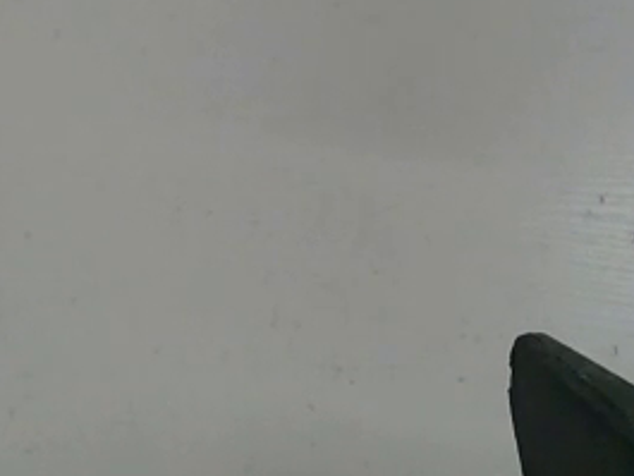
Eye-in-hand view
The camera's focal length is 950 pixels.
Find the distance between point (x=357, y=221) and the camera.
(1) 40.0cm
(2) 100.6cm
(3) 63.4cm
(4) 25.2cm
(1)
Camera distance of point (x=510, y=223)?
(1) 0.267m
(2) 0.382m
(2)
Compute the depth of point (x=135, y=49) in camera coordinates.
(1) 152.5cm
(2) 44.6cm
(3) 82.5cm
(2)
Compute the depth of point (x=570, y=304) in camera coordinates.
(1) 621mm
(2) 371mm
(2)
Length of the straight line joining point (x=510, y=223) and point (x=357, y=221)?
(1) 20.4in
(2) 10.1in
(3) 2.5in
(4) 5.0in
(3)
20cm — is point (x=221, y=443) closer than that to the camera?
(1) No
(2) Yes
(1)
